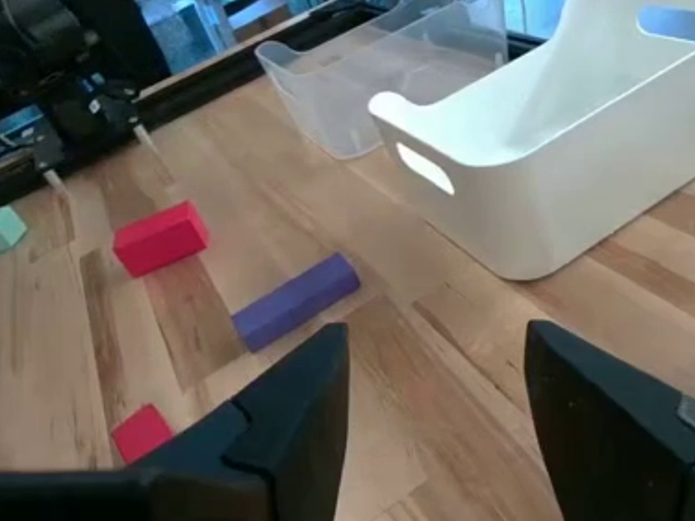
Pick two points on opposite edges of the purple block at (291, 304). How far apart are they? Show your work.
Real size ≈ 7.4 cm
Endpoints: (242, 335), (350, 268)
Size in the image = √((350 - 242)² + (335 - 268)²) = 127 px
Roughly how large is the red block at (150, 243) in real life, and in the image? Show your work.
Real size ≈ 6.6 cm
Endpoints: (117, 257), (201, 222)
Size in the image = √((201 - 117)² + (257 - 222)²) = 91 px
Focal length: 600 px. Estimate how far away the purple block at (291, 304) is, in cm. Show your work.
Distance = focal length · real size / size in the image = 600 · 7.4 / 127 = 35.0 cm
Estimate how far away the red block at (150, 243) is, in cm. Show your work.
Distance = focal length · real size / size in the image = 600 · 6.6 / 91 = 43.5 cm
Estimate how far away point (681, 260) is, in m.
0.302
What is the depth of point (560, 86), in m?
0.431
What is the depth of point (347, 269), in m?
0.361
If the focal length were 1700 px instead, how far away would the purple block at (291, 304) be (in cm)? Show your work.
Distance = focal length · real size / size in the image = 1700 · 7.4 / 127 = 99.1 cm
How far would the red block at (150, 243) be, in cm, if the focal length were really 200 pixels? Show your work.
Distance = focal length · real size / size in the image = 200 · 6.6 / 91 = 14.5 cm
